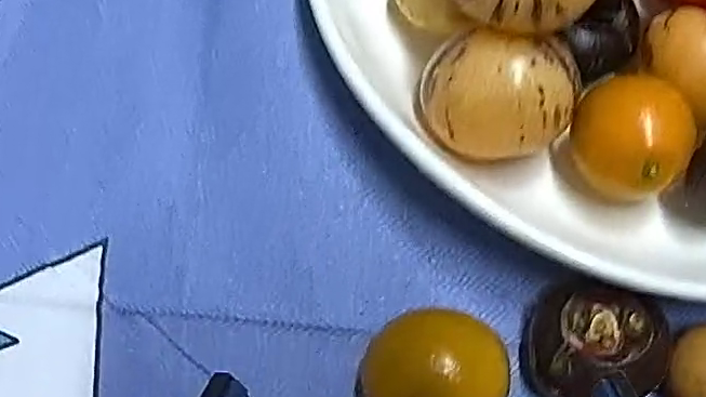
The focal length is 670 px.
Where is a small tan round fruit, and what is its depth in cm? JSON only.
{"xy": [493, 96], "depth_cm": 17.0}
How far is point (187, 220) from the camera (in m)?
0.198
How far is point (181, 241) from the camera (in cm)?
19.5
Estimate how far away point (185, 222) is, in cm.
19.8
